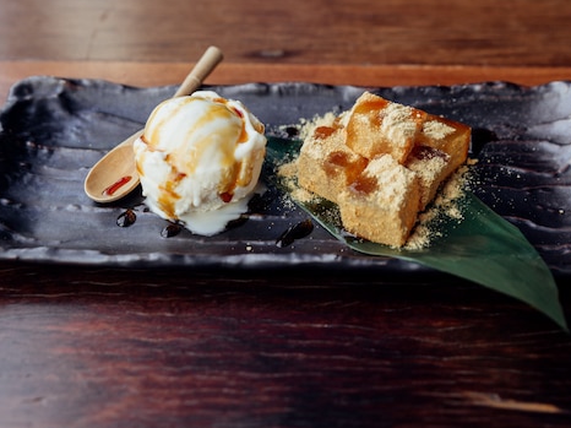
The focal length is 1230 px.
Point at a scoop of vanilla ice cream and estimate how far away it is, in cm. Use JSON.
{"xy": [199, 155], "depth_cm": 48.1}
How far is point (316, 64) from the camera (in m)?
0.60
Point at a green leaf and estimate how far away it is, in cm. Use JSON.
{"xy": [456, 245], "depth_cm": 46.2}
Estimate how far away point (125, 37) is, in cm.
62.6
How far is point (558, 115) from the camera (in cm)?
53.4
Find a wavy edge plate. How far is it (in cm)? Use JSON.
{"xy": [474, 106], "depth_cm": 54.1}
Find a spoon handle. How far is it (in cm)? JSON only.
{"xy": [200, 71], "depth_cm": 54.6}
